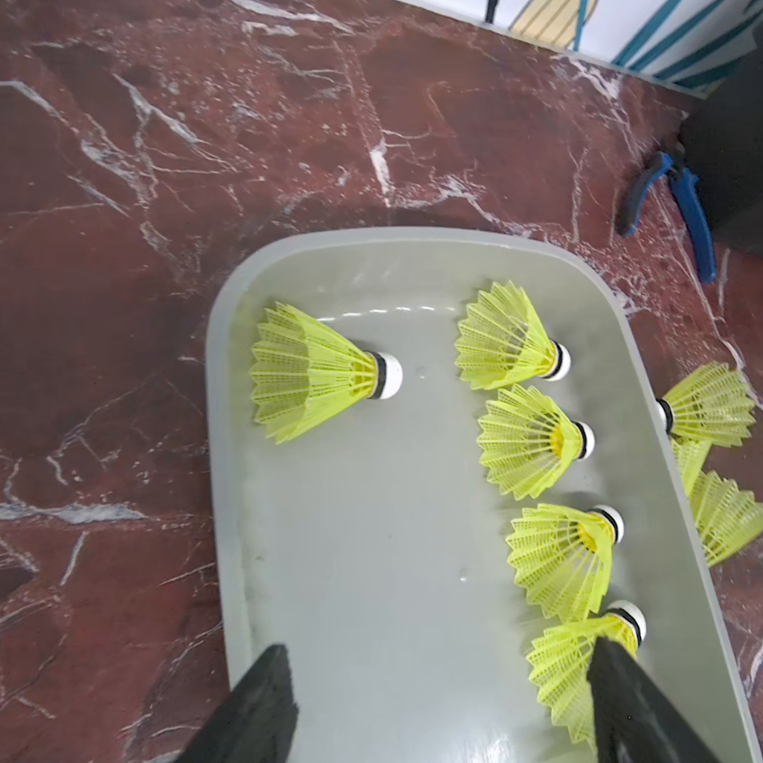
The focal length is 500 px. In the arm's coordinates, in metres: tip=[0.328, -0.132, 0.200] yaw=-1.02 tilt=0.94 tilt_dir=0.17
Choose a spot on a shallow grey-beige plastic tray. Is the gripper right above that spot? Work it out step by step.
Shallow grey-beige plastic tray: pixel (361, 517)
Spot straight below the gripper: (275, 621)
Offset right in the picture ≈ 0.041 m
Offset up in the picture ≈ 0.048 m
Picture right, in the arm's axes = (cos(yaw), sin(yaw)) = (cos(-1.02), sin(-1.02)) = (0.523, -0.852)
Picture up, in the arm's axes = (-sin(yaw), cos(yaw)) = (0.852, 0.523)
Move = offset right × picture right + offset up × picture up = 0.041 × (0.523, -0.852) + 0.048 × (0.852, 0.523) = (0.062, -0.010) m
Goal = tip + move = (0.328, -0.132) + (0.062, -0.010) = (0.390, -0.142) m
Distance to move = √(0.062² + (-0.010)²) = 0.063 m
Lined up (within 0.02 m)? 0.063 ≥ 0.02, so no
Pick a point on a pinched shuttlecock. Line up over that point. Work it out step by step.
Pinched shuttlecock: pixel (317, 374)
Spot straight below the gripper: (275, 621)
Offset right in the picture ≈ -0.002 m
Offset up in the picture ≈ 0.101 m
Picture right, in the arm's axes = (cos(yaw), sin(yaw)) = (cos(-1.02), sin(-1.02)) = (0.523, -0.852)
Picture up, in the arm's axes = (-sin(yaw), cos(yaw)) = (0.852, 0.523)
Move = offset right × picture right + offset up × picture up = -0.002 × (0.523, -0.852) + 0.101 × (0.852, 0.523) = (0.085, 0.055) m
Goal = tip + move = (0.328, -0.132) + (0.085, 0.055) = (0.413, -0.077) m
Distance to move = √(0.085² + 0.055²) = 0.101 m
Lined up already (within 0.02 m)? 0.101 ≥ 0.02, so no
